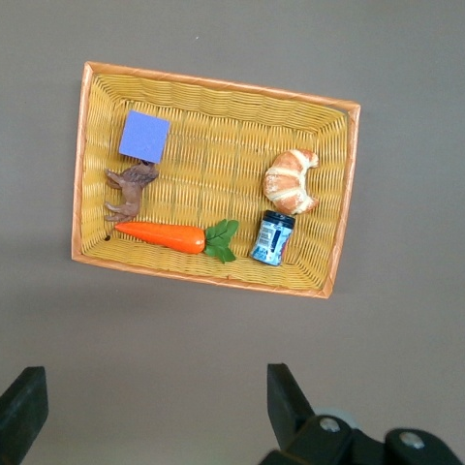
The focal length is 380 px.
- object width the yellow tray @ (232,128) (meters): 0.393
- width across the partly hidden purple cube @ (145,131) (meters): 0.059
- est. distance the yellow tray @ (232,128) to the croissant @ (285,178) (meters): 0.116
